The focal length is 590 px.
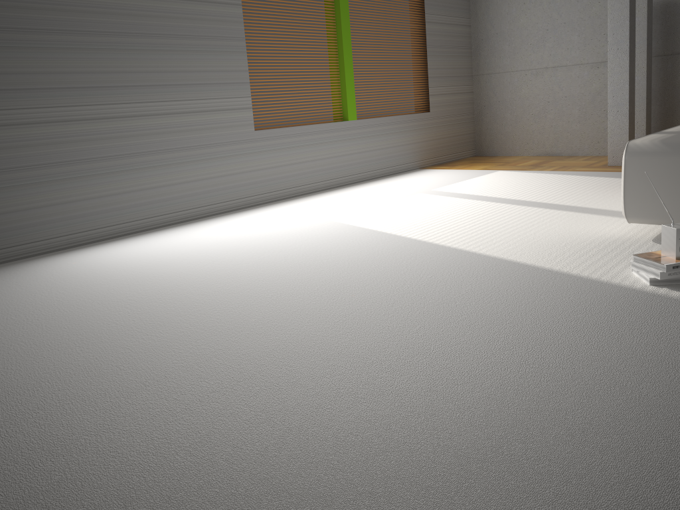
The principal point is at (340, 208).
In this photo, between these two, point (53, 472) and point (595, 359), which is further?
point (595, 359)

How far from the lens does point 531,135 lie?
24.7 ft

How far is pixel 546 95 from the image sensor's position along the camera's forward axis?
288 inches

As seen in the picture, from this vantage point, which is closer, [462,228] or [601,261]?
[601,261]

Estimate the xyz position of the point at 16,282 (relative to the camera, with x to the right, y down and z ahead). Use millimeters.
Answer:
(-1791, 412, 3248)

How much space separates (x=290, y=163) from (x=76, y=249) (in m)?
2.15

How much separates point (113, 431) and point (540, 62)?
6925 millimetres

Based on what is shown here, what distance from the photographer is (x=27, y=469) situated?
4.74 feet

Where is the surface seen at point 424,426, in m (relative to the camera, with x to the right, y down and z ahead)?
(0.21, 0.56, 1.49)

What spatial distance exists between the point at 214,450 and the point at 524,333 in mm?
1119

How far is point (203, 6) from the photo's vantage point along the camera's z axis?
186 inches

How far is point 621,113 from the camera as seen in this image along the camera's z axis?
19.3ft

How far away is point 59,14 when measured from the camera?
12.8 ft

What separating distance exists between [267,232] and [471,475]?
2.91 m

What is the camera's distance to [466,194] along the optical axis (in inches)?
196

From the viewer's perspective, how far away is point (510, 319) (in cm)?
215

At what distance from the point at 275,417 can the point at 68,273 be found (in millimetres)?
2249

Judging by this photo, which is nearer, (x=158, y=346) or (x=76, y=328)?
(x=158, y=346)

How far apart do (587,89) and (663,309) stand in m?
5.45

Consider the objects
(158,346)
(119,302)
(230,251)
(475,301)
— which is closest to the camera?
(158,346)

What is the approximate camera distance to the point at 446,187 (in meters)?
5.47

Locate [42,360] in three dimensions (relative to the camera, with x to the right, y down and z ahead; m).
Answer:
(-1.07, 0.55, 2.12)

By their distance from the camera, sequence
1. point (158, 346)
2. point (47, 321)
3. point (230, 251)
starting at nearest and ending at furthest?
point (158, 346), point (47, 321), point (230, 251)
